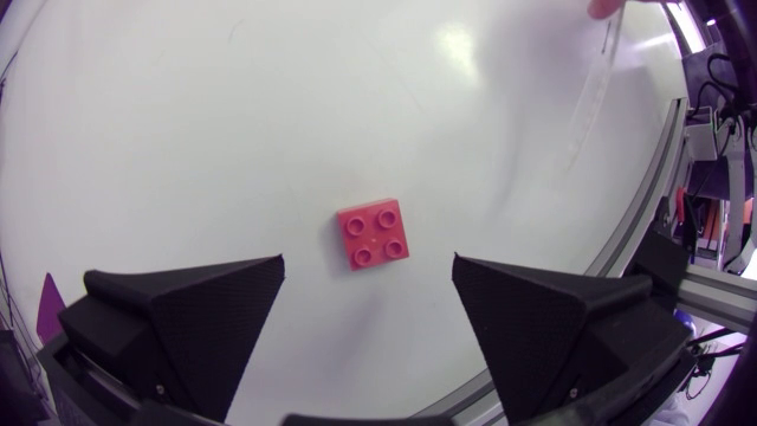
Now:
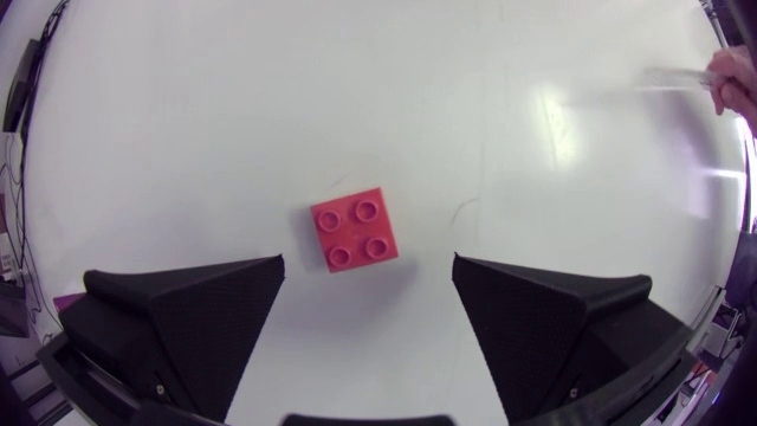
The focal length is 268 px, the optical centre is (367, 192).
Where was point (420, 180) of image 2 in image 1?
[206, 28]
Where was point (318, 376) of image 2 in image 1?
[173, 220]
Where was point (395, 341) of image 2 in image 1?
[214, 147]
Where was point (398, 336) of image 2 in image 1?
[214, 141]
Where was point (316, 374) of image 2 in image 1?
[171, 218]
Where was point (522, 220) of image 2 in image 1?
[287, 16]
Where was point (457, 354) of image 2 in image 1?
[274, 143]
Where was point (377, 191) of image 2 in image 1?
moved
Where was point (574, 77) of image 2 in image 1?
out of view
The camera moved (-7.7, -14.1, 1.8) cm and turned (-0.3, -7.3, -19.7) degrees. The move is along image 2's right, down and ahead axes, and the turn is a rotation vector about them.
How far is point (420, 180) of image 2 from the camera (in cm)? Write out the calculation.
Same point in image 1: (206, 28)
Lens distortion: too large to triangulate
Depth ≈ 13.1 cm
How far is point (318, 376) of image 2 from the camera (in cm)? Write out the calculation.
Same point in image 1: (173, 220)
Lens distortion: too large to triangulate
Depth ≈ 14.0 cm
